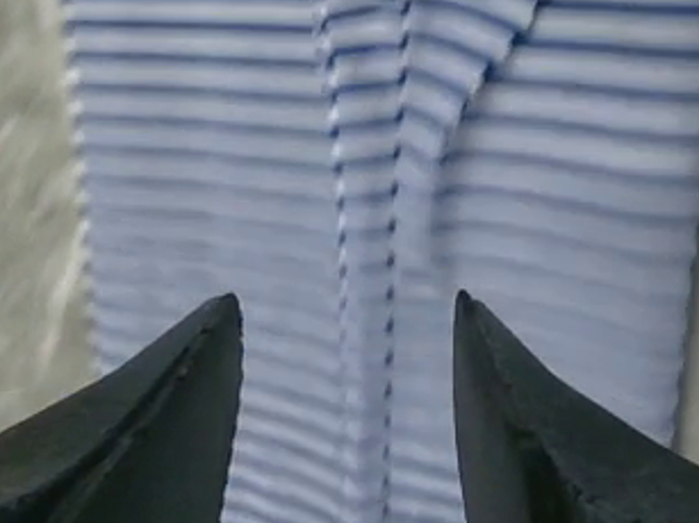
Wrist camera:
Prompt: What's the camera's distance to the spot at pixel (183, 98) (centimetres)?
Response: 27.3cm.

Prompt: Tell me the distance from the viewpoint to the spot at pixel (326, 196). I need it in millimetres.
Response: 260mm.

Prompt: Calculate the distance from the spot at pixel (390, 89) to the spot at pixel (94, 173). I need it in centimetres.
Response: 11.5cm.

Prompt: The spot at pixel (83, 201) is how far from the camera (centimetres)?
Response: 30.6cm.

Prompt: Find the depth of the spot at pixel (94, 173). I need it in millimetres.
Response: 300mm.

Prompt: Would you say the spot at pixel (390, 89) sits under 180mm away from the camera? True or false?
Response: False.

